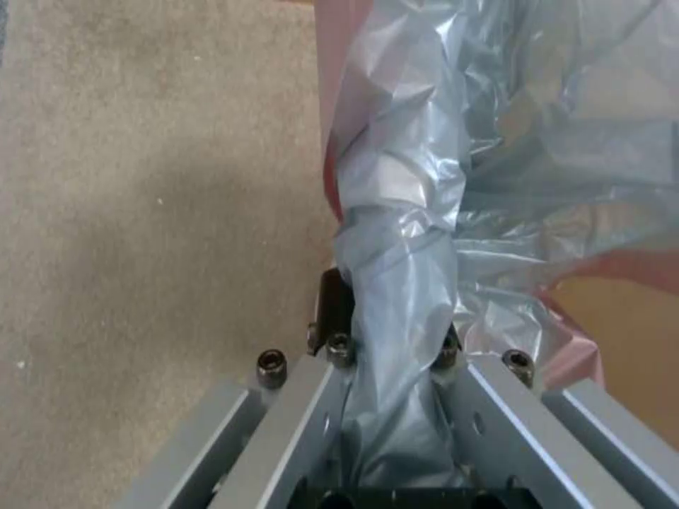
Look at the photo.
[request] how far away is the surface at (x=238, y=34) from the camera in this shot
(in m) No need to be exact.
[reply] 0.37 m
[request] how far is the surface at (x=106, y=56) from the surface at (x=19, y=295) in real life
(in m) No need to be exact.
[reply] 0.18 m
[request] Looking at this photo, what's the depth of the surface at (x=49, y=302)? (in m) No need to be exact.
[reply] 0.29 m
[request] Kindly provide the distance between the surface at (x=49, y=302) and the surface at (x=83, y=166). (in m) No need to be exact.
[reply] 0.09 m
